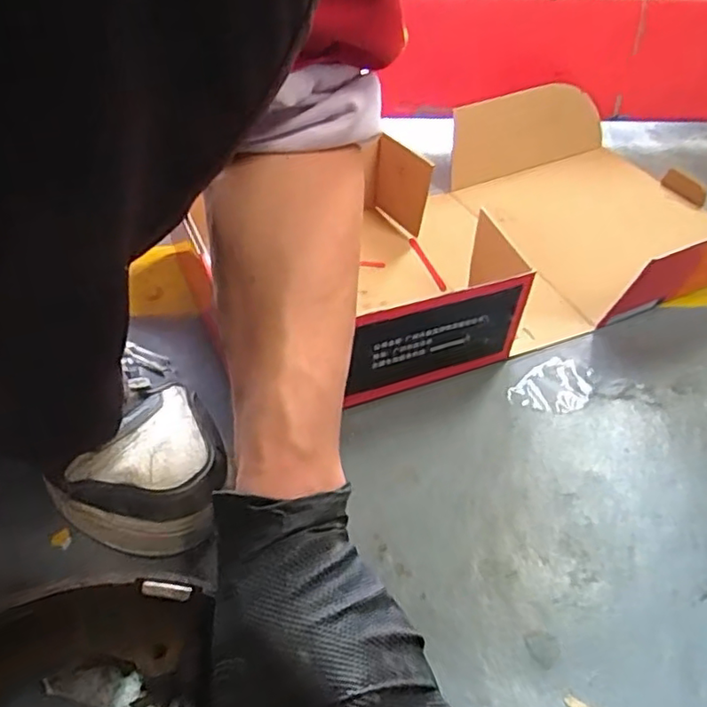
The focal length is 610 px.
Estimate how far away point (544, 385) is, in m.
0.491
